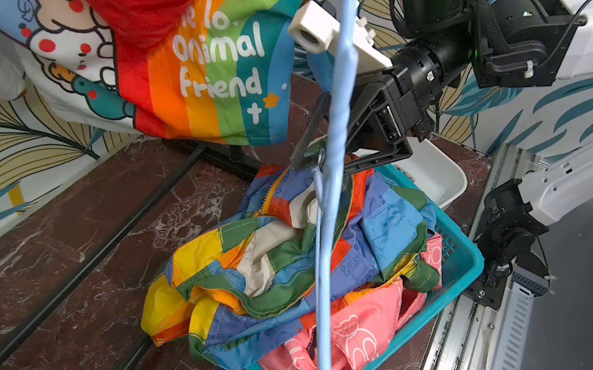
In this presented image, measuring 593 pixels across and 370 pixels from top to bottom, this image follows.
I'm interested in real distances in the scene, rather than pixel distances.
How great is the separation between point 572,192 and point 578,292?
0.238m

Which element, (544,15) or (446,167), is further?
(446,167)

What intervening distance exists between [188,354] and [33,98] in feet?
1.619

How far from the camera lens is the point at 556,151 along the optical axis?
699mm

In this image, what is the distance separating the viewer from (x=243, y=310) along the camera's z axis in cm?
33.2

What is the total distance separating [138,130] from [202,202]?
0.217m

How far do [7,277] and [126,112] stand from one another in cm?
35.8

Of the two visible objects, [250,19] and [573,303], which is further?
[573,303]

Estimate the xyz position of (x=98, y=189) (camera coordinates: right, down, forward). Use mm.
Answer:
(-383, 12, 673)

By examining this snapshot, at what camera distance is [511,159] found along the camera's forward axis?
72.3 cm

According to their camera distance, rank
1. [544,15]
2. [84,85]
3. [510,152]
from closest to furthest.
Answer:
[544,15] → [84,85] → [510,152]

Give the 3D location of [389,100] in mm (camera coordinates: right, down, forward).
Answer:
(77, -64, 265)

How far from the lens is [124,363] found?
0.445m

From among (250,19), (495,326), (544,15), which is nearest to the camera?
(544,15)

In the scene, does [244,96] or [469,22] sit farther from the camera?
[244,96]

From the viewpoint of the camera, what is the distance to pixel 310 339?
0.362m

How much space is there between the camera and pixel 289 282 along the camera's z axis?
0.359m

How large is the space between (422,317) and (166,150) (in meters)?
0.601

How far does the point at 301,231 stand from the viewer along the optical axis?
1.426 ft

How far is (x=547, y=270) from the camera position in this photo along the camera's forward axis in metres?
0.538

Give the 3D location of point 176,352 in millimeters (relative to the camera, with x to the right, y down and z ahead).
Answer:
(-173, 231, 480)

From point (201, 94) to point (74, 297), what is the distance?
375 mm

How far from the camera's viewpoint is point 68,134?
0.683m
